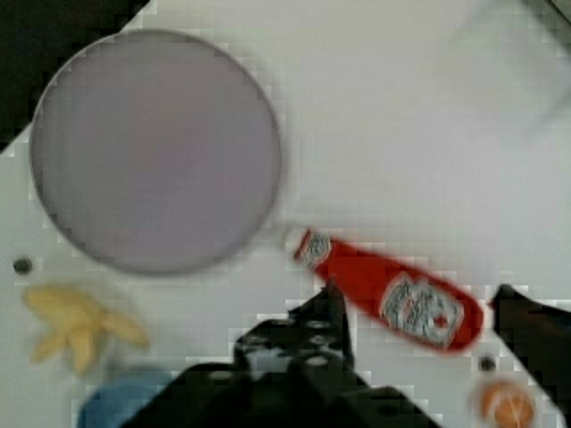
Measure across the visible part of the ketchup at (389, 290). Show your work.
Physical size ≈ 18.2 cm
Endpoints: (301, 246), (476, 334)
Apparent size = √((476 − 301)² + (334 − 246)²) = 196 px
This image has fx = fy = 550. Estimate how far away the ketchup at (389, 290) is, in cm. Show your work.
Depth = focal length × physical size / apparent size = 550 × 18.2 / 196 = 51.1 cm
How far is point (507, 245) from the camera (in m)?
0.549
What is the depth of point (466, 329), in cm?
50.8
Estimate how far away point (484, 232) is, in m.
0.550
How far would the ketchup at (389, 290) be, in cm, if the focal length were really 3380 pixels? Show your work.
Depth = focal length × physical size / apparent size = 3380 × 18.2 / 196 = 313.9 cm
